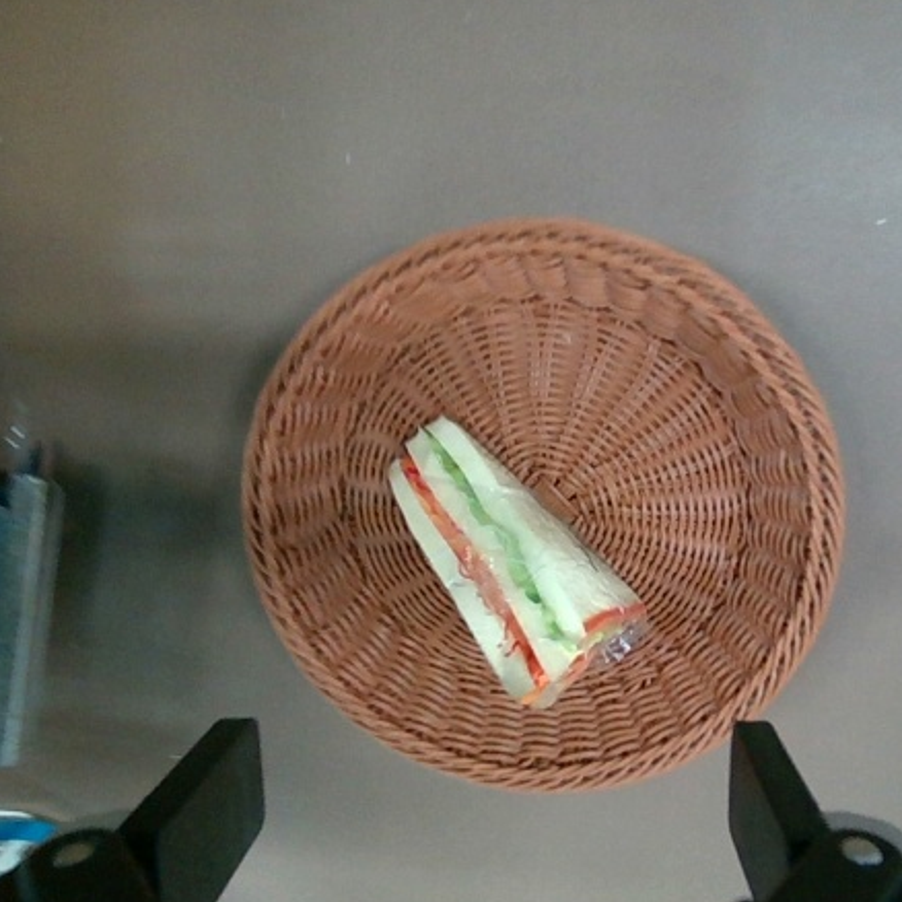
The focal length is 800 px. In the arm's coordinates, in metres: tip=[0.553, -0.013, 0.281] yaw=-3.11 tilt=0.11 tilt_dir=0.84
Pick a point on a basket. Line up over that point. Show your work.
Basket: at (608, 367)
Spot straight below the gripper: (572, 455)
Gap right in the picture ≈ 0.018 m
Gap up in the picture ≈ 0.045 m
Picture right, in the arm's axes = (cos(yaw), sin(yaw)) = (cos(-3.11), sin(-3.11)) = (-1.000, -0.032)
Picture up, in the arm's axes = (-sin(yaw), cos(yaw)) = (0.032, -1.000)
Move = gap right · picture right + gap up · picture up = 0.018 · (-1.000, -0.032) + 0.045 · (0.032, -1.000) = (-0.017, -0.046) m
Target = tip + move = (0.553, -0.013) + (-0.017, -0.046) = (0.536, -0.059) m
Distance to move = √((-0.017)² + (-0.046)²) = 0.049 m
Lined up before the move (within 0.02 m)? 0.049 ≥ 0.02, so no
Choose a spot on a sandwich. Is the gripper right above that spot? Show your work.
Sandwich: at (544, 608)
Spot straight below the gripper: (572, 455)
Gap right in the picture ≈ -0.007 m
Gap up in the picture ≈ -0.047 m
Picture right, in the arm's axes = (cos(yaw), sin(yaw)) = (cos(-3.11), sin(-3.11)) = (-1.000, -0.032)
Picture up, in the arm's axes = (-sin(yaw), cos(yaw)) = (0.032, -1.000)
Move = gap right · picture right + gap up · picture up = -0.007 · (-1.000, -0.032) + (-0.047) · (0.032, -1.000) = (0.005, 0.047) m
Target = tip + move = (0.553, -0.013) + (0.005, 0.047) = (0.558, 0.034) m
Distance to move = √(0.005² + 0.047²) = 0.047 m
Lined up (within 0.02 m)? 0.047 ≥ 0.02, so no
